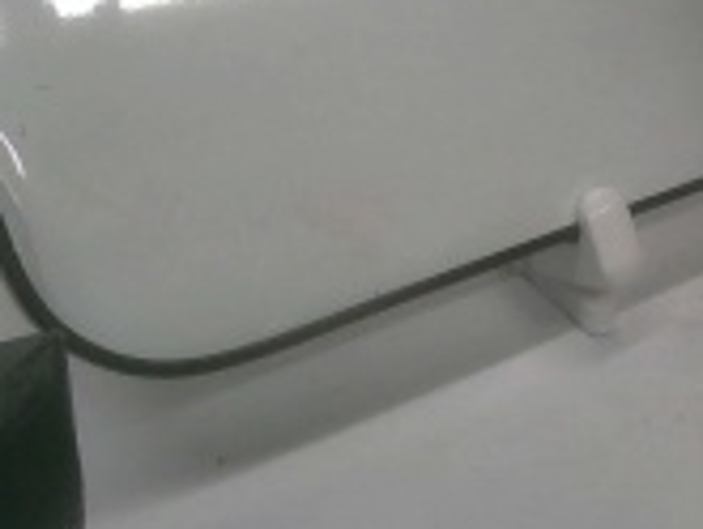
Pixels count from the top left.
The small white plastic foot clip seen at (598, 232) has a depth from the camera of 8.2 in.
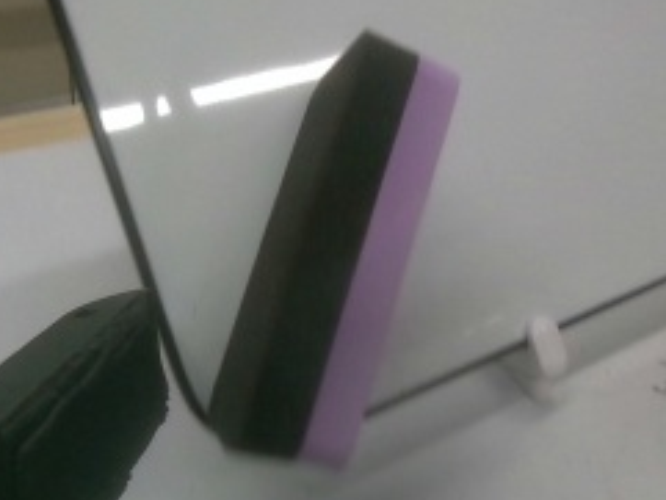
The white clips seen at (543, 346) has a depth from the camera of 8.4 in.
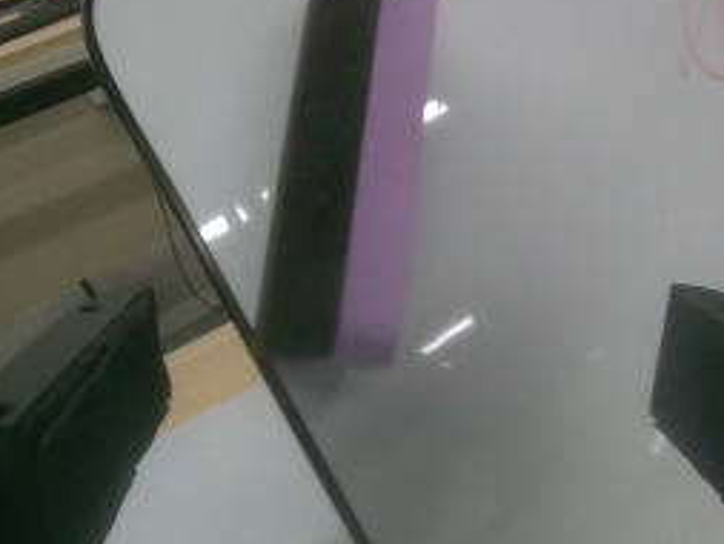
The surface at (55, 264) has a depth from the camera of 49.7 in.
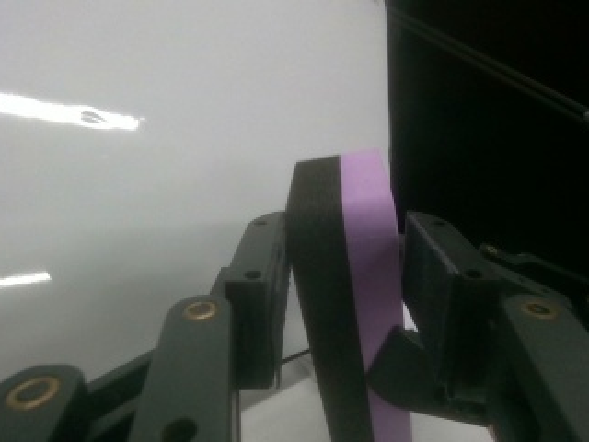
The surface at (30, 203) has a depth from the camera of 5.6 in.
